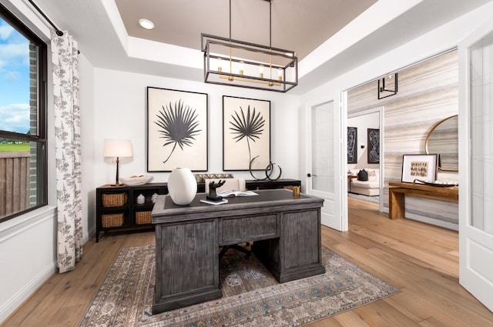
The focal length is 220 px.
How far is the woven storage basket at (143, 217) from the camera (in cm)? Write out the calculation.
Edges: (135, 217), (151, 217)
True size: about 24.8 cm
Size in the image = 151 - 135 = 16 px
Distance = focal length * true size / size in the image = 220 * 24.8 / 16 = 341.0 cm
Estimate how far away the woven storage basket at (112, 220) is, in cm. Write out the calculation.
Edges: (101, 221), (124, 219)
True size: about 32.6 cm
Size in the image = sqrt((124 - 101)^2 + (221 - 219)^2) = 23 px
Distance = focal length * true size / size in the image = 220 * 32.6 / 23 = 311.8 cm
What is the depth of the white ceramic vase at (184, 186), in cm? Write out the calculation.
Edges: (182, 167), (182, 205)
True size: about 30.8 cm
Size in the image = 205 - 167 = 38 px
Distance = focal length * true size / size in the image = 220 * 30.8 / 38 = 178.3 cm
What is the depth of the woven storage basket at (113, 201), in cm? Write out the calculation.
Edges: (102, 200), (126, 199)
True size: about 35.4 cm
Size in the image = sqrt((126 - 102)^2 + (200 - 199)^2) = 24 px
Distance = focal length * true size / size in the image = 220 * 35.4 / 24 = 324.5 cm
